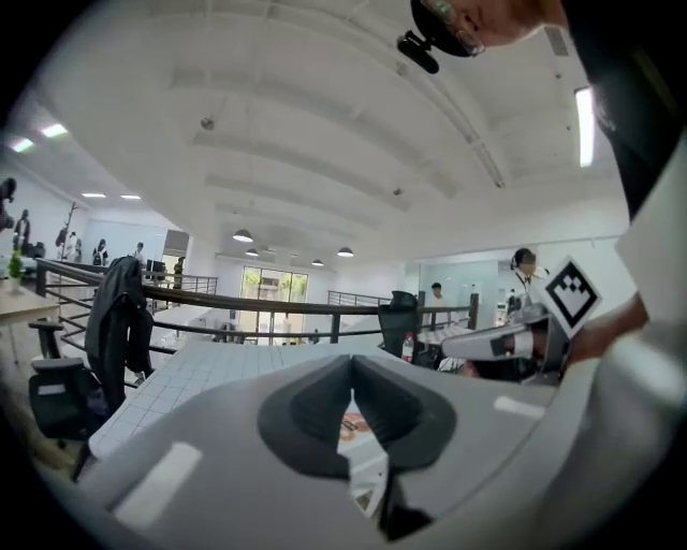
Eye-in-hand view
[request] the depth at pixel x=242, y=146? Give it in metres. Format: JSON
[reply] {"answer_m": 2.19}
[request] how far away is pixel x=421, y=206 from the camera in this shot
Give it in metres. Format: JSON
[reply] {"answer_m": 3.70}
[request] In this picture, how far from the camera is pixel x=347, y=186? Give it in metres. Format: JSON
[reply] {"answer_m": 3.32}
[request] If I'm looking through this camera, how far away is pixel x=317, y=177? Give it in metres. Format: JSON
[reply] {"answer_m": 3.12}
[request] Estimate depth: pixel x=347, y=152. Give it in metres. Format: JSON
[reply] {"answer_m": 2.48}
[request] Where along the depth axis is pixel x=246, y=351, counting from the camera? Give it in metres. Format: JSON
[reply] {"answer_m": 0.74}
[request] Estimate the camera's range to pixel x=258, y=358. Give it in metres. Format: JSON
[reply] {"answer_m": 0.70}
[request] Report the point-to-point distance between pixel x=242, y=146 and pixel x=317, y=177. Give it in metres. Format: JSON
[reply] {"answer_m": 1.61}
